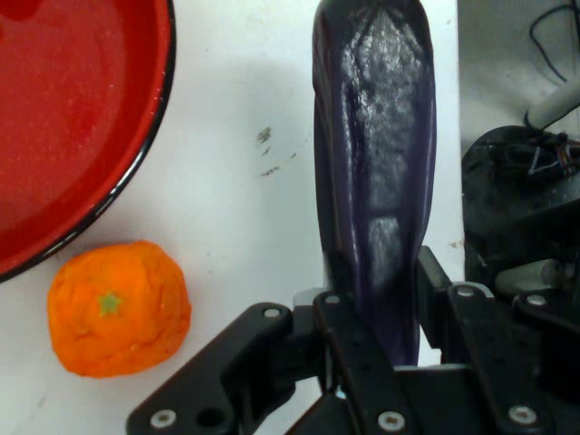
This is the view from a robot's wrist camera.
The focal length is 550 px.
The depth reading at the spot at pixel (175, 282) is 24.1 cm.
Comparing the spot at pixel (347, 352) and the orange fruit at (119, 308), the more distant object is the orange fruit at (119, 308).
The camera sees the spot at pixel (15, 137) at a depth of 27.5 cm.
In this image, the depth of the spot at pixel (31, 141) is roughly 27.5 cm.
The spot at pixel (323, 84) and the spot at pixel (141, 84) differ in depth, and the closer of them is the spot at pixel (323, 84).
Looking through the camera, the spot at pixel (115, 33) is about 28.3 cm away.
